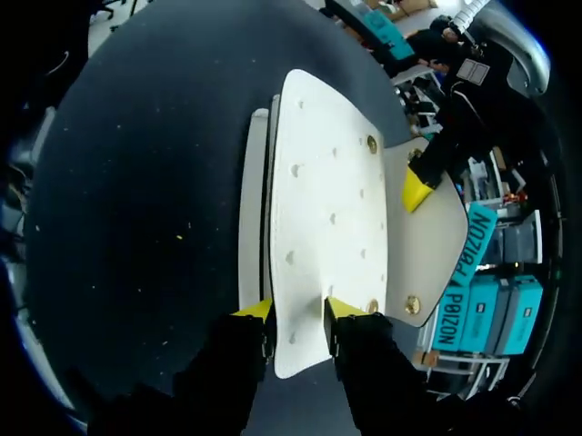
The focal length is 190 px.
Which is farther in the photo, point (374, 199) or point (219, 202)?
point (374, 199)

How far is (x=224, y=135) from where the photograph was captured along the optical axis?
130 mm

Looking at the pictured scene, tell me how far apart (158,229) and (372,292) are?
173mm

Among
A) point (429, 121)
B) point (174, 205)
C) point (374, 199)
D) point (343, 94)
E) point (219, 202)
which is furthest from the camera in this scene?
point (429, 121)

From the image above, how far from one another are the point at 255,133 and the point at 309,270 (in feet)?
0.383

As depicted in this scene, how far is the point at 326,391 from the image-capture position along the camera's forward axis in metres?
0.176

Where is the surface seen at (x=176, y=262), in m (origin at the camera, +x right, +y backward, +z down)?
(-0.080, -0.103, 0.023)

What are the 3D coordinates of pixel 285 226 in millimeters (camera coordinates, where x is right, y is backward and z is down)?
(-8, -102, 0)

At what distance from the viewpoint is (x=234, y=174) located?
0.134 m

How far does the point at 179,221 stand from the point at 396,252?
0.196 meters

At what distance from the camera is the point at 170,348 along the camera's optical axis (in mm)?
89

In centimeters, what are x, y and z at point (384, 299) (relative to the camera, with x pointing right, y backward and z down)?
(8.3, -17.1, 7.4)

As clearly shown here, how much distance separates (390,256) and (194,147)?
207mm

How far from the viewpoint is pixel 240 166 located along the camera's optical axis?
138mm

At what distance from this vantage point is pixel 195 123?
0.114 metres

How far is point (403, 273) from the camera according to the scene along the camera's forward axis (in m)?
0.173

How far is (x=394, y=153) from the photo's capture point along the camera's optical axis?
0.609 feet

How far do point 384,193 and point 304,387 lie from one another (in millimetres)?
224

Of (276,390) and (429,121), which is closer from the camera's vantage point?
(276,390)

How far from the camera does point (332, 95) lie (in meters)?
0.135

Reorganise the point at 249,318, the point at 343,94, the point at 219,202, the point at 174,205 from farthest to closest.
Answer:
the point at 343,94
the point at 219,202
the point at 174,205
the point at 249,318

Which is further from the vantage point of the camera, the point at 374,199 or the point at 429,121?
the point at 429,121

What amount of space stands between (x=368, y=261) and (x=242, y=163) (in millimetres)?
130
